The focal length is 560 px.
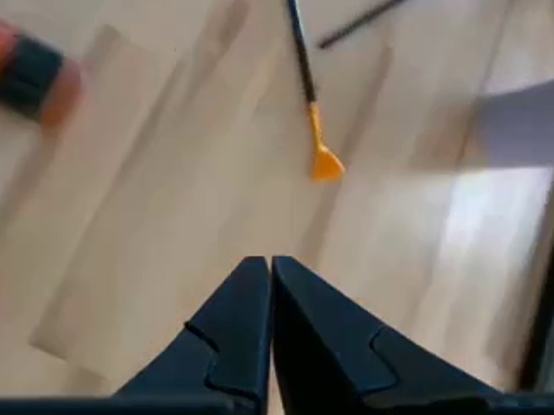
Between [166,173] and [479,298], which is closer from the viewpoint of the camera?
[166,173]

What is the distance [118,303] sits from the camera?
273 mm

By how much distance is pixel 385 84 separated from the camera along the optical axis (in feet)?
1.263

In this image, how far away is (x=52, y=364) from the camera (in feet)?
0.830

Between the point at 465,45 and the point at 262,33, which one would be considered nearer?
the point at 262,33

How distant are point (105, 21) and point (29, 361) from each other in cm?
16.9

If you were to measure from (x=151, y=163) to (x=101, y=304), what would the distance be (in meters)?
0.076

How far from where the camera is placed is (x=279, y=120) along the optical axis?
333 millimetres

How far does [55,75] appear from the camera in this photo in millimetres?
226

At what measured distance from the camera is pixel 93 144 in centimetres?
26.7

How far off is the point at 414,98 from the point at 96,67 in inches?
9.04

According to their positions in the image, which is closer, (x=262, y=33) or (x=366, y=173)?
(x=262, y=33)

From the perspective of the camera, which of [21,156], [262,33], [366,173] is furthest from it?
[366,173]

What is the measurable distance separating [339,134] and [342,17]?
0.253 feet

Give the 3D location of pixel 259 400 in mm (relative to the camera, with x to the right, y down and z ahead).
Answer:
(-2, 21, 61)

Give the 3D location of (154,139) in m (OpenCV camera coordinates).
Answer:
(-0.064, -0.036, 0.286)

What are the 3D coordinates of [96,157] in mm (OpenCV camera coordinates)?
(-89, -25, 267)

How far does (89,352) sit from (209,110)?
0.464ft

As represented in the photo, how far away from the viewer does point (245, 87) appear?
31.9 centimetres

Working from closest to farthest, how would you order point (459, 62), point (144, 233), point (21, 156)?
point (21, 156) < point (144, 233) < point (459, 62)

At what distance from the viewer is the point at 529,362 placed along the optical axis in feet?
1.530

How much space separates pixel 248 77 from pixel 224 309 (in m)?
0.257

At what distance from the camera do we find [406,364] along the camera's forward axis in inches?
2.61
